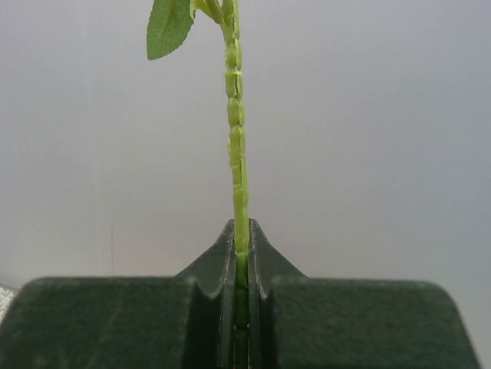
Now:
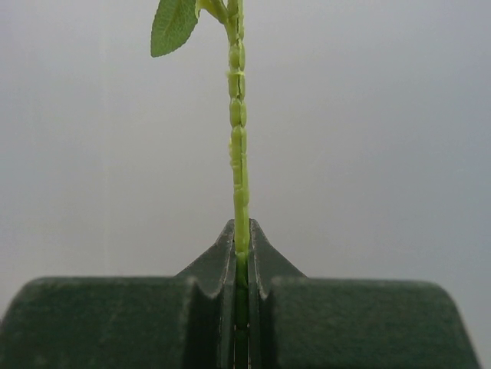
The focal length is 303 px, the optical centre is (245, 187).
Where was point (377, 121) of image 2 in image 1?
[378, 75]
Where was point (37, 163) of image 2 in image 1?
[13, 115]
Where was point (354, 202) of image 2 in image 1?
[350, 157]
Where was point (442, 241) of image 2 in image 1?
[430, 194]
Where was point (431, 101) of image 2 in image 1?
[433, 54]
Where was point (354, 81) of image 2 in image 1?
[357, 31]
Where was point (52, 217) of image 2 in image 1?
[37, 173]
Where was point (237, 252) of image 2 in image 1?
on the gripper
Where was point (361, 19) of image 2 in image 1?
out of view
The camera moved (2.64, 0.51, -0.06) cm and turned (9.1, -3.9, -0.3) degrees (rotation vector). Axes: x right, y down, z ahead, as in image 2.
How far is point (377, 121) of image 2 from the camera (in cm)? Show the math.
Match in image 1: (378, 75)
Lens distortion: small
Corrected for the turn = (378, 75) rotated by (-9.1, 3.9, 0.3) degrees = (397, 125)
Parallax in x = 397 − 377 = 20 px
Pixels from centre = 397 − 245 = 152 px
Depth = (focal length × move right − pixels from centre × move ahead) / parallax = (303 × 2.64 − 152 × (-0.06)) / 20 = (799.92 − (-9.12)) / 20 = 809.04 / 20 = 40.5 cm
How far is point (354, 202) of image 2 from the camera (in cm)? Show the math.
Match in image 1: (350, 157)
Lens distortion: small
Corrected for the turn = (350, 157) rotated by (-9.1, 3.9, 0.3) degrees = (373, 206)
Parallax in x = 373 − 354 = 19 px
Pixels from centre = 373 − 245 = 128 px
Depth = (focal length × move right − pixels from centre × move ahead) / parallax = (303 × 2.64 − 128 × (-0.06)) / 19 = (799.92 − (-7.68)) / 19 = 807.6 / 19 = 42.5 cm
